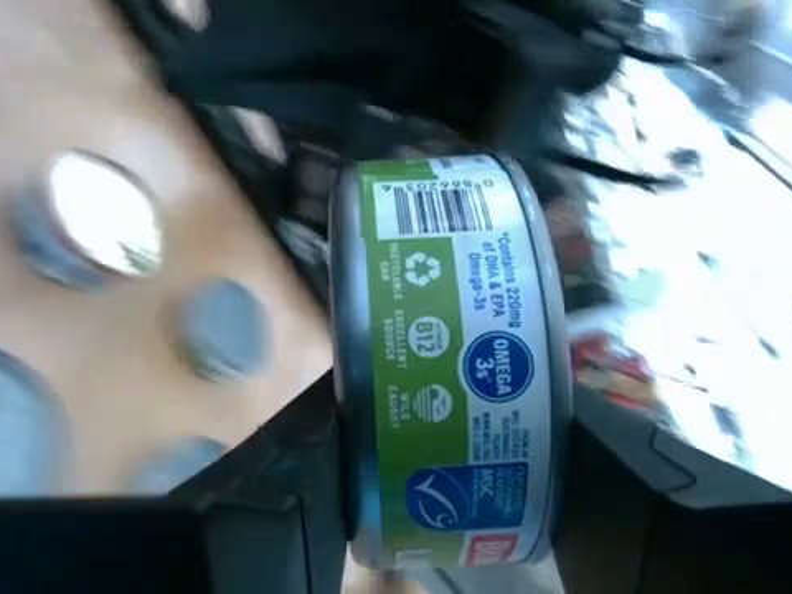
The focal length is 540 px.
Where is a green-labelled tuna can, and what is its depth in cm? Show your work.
Position in the image: (449, 357)
Edge pixels: (336, 368), (568, 355)
Size in the image = √((568 − 336)² + (368 − 355)²) = 232 px
Actual size ≈ 3.4 cm
Depth = focal length × actual size / size in the image = 540 × 3.4 / 232 = 7.9 cm
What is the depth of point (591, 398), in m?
0.083
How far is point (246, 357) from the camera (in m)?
0.464
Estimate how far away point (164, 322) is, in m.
0.432
